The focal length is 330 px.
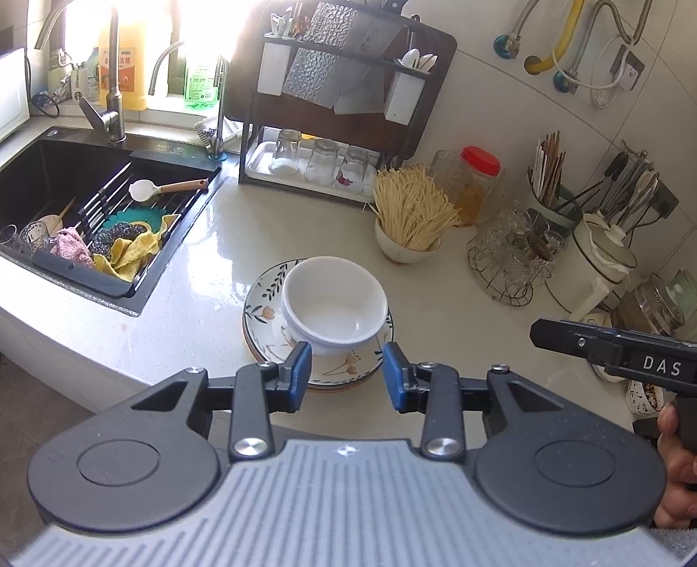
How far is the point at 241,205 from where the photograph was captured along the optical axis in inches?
21.85

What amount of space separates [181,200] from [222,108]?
209 millimetres

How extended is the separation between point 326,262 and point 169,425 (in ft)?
1.09

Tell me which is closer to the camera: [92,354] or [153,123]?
[92,354]

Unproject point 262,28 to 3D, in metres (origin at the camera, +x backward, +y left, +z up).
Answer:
(-0.388, 0.133, 0.379)

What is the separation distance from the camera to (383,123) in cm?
57.6

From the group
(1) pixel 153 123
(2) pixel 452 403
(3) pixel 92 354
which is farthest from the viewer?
(1) pixel 153 123

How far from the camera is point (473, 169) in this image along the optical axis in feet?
2.01

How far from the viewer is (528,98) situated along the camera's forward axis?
55.5 cm

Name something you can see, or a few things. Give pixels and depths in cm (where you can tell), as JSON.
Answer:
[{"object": "pale counter", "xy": [218, 244], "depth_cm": 48.0}, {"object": "white bowl", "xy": [334, 301], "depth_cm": 41.2}, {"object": "floral plate", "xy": [349, 371], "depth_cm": 36.3}, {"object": "sink", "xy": [26, 175]}, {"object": "noodle bowl", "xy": [407, 249], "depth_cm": 49.1}]

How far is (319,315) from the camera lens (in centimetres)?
40.0

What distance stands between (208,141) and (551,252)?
0.73 meters

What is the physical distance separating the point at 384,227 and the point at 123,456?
0.50 m

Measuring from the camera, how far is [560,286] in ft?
2.02

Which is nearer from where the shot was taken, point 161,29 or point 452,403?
point 452,403

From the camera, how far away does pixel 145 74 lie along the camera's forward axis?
564 millimetres

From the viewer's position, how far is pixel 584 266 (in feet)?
1.81

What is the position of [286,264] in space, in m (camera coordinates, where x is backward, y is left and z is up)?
(-0.425, 0.082, 0.013)
